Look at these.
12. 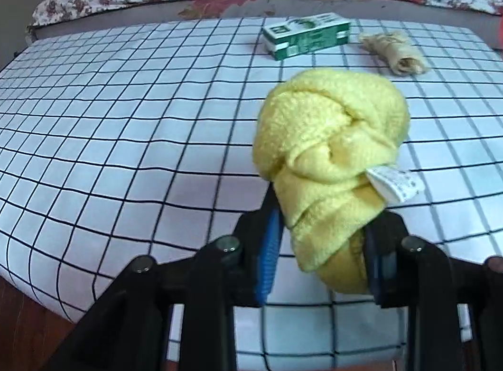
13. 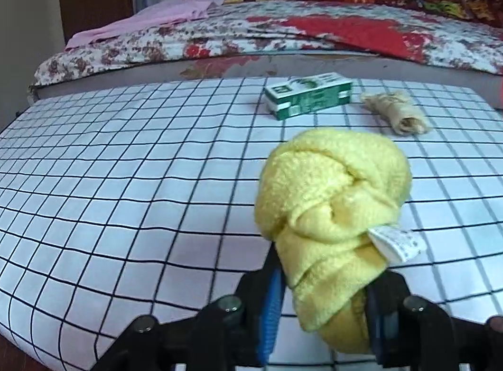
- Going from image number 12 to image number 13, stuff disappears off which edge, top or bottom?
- bottom
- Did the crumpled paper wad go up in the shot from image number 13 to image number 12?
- yes
